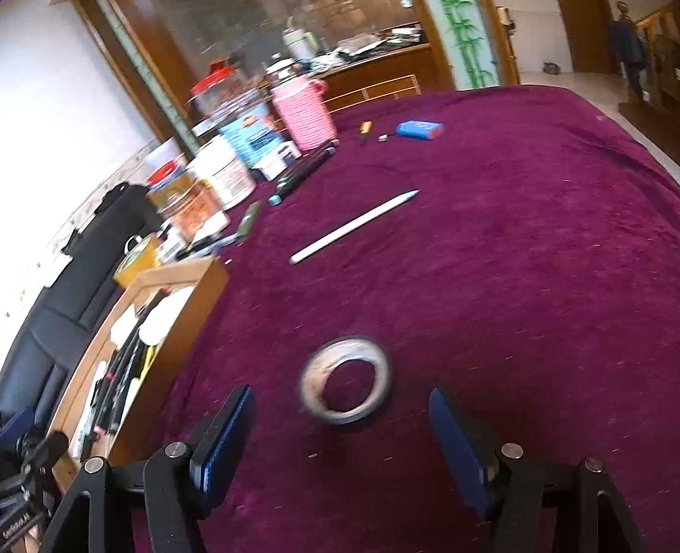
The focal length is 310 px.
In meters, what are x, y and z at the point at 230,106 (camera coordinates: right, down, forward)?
(-0.194, -0.311, 0.464)

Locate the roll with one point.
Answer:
(346, 380)

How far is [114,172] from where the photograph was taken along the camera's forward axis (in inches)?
53.01

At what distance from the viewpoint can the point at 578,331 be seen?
0.142 meters

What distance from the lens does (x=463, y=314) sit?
0.619 ft

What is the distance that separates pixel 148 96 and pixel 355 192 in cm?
173.6

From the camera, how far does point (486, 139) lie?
0.345 meters

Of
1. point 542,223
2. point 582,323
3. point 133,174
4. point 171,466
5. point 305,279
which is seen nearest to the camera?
point 171,466

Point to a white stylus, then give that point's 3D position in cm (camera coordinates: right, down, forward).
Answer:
[354, 226], at (1.4, -5.0, 30.2)

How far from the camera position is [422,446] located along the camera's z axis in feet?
0.459

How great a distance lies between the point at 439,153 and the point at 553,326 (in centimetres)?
27.9

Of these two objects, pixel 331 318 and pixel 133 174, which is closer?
pixel 331 318

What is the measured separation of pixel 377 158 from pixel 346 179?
5.9cm

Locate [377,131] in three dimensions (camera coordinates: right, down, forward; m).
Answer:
(0.065, -0.257, 0.493)

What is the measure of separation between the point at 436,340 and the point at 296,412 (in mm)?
103

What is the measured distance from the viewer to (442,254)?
0.767ft

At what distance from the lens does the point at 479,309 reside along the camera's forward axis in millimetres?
186

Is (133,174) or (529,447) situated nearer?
(529,447)

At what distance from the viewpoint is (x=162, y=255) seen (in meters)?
0.425

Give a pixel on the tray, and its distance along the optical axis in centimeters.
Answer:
[182,322], 26.4 centimeters
